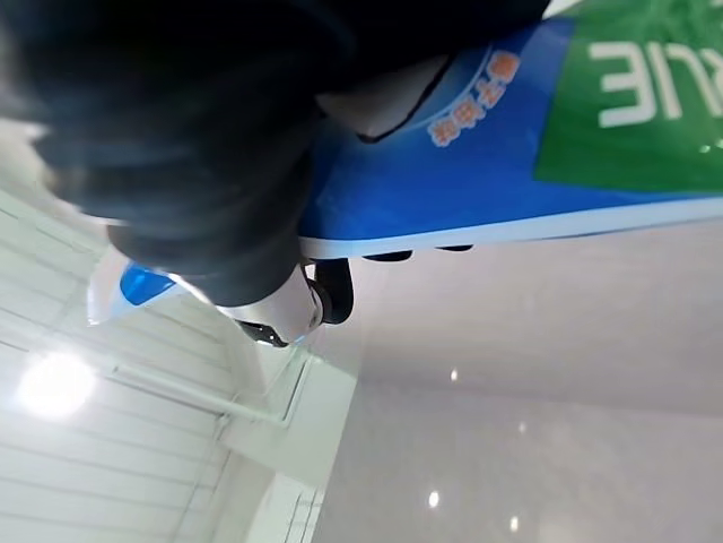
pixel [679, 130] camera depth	71 mm
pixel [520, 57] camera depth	79 mm
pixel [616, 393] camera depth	1072 mm
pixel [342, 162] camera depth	98 mm
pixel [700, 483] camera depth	970 mm
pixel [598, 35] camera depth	74 mm
